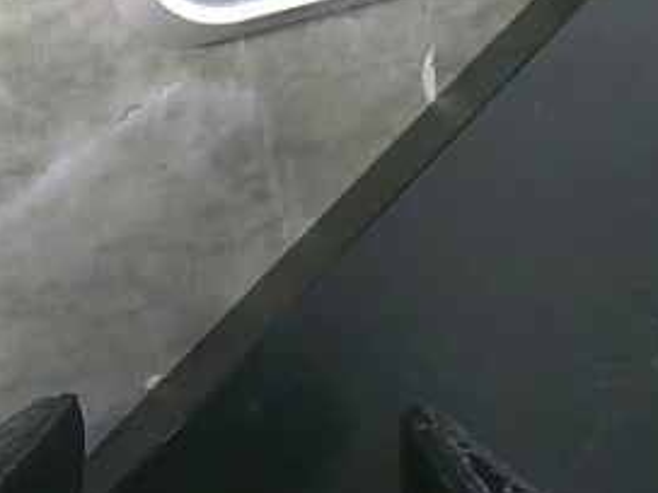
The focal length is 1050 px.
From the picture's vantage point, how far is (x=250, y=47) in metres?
0.179

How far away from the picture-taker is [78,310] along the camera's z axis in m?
0.168

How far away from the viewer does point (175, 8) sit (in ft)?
0.498

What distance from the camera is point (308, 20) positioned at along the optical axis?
183 mm

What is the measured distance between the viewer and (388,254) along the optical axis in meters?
0.161

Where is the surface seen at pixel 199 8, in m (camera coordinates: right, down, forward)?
(-0.019, -0.034, 0.153)

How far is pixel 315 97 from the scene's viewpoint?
18.4 centimetres

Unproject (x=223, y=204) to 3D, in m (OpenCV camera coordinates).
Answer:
(-0.018, -0.007, 0.177)

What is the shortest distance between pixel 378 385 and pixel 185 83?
2.35 inches

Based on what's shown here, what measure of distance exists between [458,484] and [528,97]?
80 mm

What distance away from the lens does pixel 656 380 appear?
181 millimetres

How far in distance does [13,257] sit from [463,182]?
0.072 metres

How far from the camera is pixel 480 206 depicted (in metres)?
0.167

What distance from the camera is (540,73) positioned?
17.1 cm

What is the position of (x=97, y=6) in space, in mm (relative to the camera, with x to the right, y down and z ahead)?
(-37, -39, 169)
